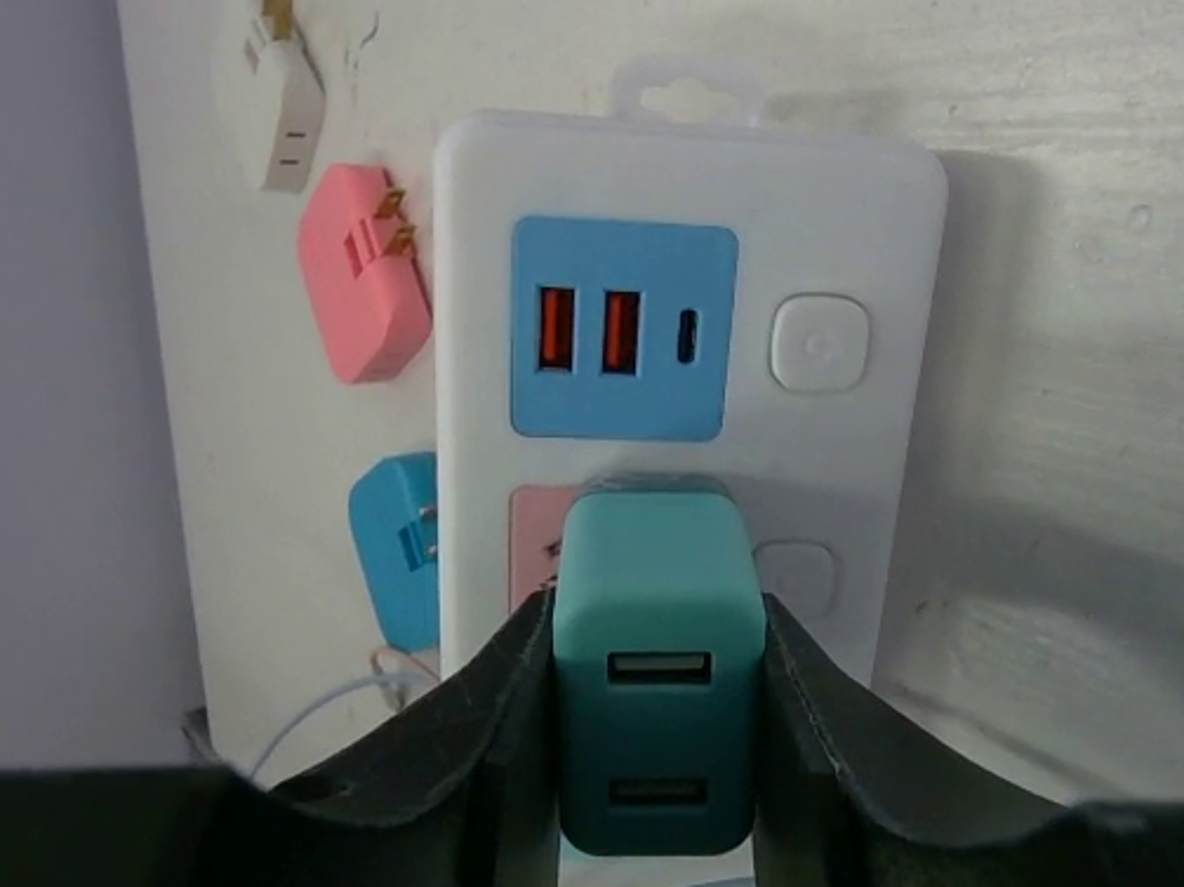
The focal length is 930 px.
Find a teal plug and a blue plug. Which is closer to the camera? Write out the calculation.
Teal plug: at (657, 589), depth ≈ 11.6 cm
Blue plug: at (391, 507), depth ≈ 31.4 cm
Compare the depths: 11.6 < 31.4
Closer to the camera: teal plug
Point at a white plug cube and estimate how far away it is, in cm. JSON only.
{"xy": [269, 99], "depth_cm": 33.3}
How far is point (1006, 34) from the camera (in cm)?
14.6
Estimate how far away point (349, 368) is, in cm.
31.7
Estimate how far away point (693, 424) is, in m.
0.14
